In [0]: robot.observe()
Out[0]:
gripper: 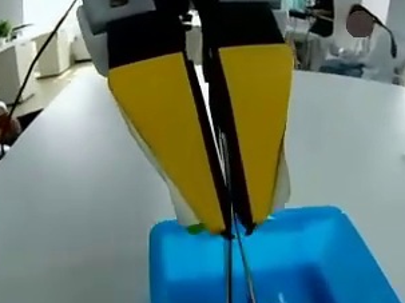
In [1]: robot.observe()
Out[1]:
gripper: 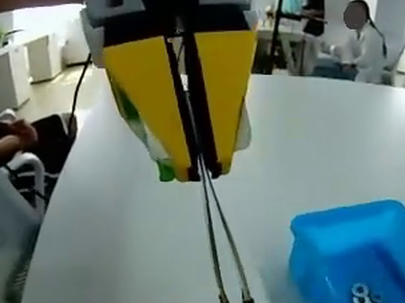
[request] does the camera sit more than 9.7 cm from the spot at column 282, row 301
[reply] yes
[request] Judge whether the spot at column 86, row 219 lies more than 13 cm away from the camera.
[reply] yes
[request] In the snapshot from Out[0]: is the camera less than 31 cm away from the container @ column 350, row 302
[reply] yes
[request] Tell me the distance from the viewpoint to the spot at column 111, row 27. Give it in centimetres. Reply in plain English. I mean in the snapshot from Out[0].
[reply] Approximately 8.3 cm.
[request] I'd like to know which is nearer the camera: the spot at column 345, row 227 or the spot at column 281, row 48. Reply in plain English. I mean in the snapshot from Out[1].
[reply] Pretty sure it's the spot at column 345, row 227.
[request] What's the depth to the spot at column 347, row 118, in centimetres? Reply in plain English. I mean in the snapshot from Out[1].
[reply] About 51.5 cm.
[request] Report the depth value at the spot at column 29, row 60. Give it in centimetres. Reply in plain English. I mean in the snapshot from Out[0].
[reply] Roughly 284.1 cm.
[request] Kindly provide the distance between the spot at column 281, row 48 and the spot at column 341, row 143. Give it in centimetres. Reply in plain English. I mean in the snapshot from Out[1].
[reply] That's roughly 197.8 cm.
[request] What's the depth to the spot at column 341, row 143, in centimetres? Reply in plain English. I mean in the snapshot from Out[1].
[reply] 42.0 cm or so.
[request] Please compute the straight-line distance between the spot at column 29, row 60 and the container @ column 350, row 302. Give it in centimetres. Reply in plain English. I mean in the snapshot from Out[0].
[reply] Roughly 369.4 cm.
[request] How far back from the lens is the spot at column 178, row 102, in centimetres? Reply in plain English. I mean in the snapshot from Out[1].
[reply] Close to 8.3 cm.
